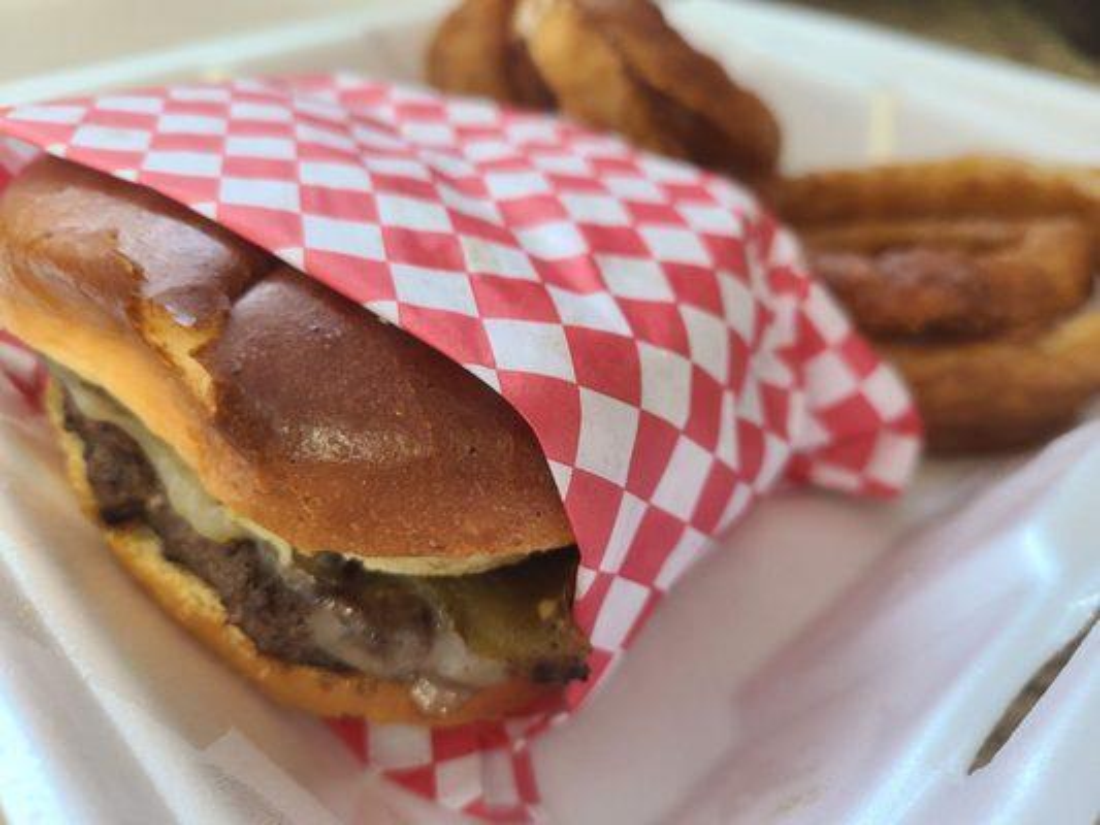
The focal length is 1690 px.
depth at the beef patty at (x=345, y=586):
31.6 centimeters
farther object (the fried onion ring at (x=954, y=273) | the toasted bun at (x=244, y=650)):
the fried onion ring
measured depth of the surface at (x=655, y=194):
36.8 centimeters
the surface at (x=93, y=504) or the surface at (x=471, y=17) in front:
the surface at (x=93, y=504)
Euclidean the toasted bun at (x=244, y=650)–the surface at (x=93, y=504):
4.2 centimeters
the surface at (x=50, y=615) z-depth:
30.2 centimeters
